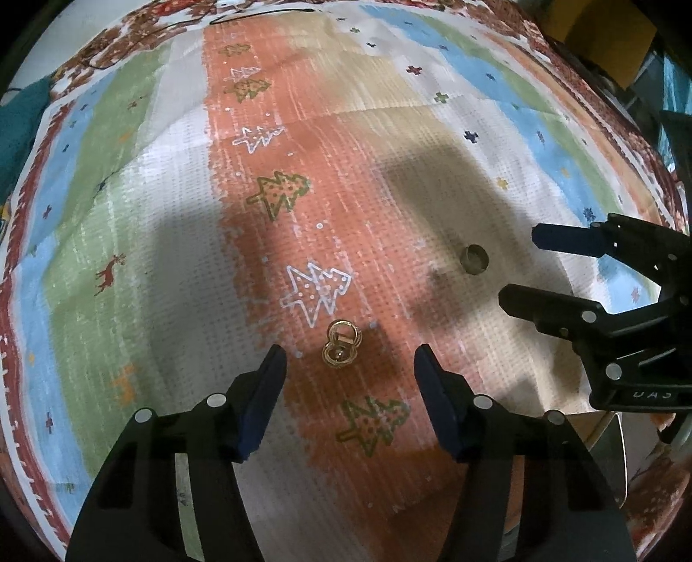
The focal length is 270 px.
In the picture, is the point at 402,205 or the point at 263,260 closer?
the point at 263,260

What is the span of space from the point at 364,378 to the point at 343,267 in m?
0.064

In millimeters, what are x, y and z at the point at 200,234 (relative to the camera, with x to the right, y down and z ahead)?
(-96, -32, 148)

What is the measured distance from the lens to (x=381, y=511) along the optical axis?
115 millimetres

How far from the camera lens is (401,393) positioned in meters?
0.138

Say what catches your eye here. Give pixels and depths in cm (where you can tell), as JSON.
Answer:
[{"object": "gold linked rings", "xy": [341, 343]}, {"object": "patterned cloth", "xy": [174, 242], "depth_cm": 14.5}]

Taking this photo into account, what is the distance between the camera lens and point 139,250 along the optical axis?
0.140 metres

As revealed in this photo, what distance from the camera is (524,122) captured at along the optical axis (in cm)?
23.7

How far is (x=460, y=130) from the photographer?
21.2 centimetres

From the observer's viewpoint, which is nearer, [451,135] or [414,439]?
[414,439]

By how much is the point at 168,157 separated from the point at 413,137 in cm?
20.5

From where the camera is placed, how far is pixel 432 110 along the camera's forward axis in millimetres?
215

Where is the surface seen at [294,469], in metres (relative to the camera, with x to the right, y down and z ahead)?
(-0.030, 0.099, 0.116)

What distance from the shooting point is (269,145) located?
17.5 centimetres

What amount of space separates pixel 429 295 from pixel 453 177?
103mm

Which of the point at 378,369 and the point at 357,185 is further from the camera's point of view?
the point at 357,185

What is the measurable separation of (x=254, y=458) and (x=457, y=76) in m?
0.421

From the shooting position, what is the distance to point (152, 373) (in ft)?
0.393
